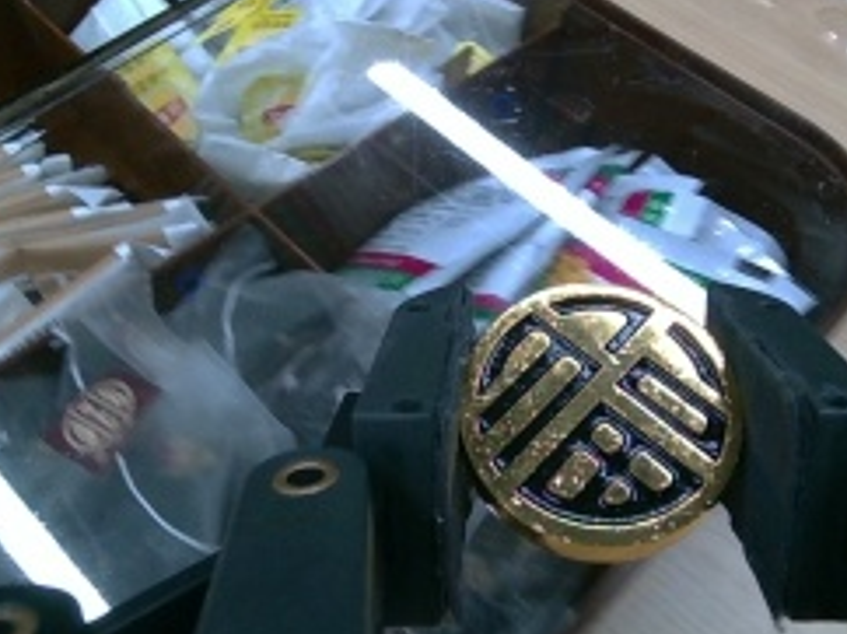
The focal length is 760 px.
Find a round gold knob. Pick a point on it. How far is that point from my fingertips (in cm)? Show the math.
Where the fingertips would meet: pixel (583, 335), depth ≈ 11.2 cm
Round gold knob: pixel (600, 418), depth ≈ 8.8 cm
Forward = object depth - fingertip depth = 8.8 - 11.2 = -2.4 cm
Right of the fingertips ≈ 0.0 cm
Down from the fingertips ≈ 0.8 cm
Straight-line distance = sqrt(forward^2 + right^2 + down^2) = sqrt((-2.4)^2 + 0.0^2 + 0.8^2) = 2.5 cm
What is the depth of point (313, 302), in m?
0.175
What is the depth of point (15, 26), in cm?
24.1
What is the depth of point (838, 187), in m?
0.208
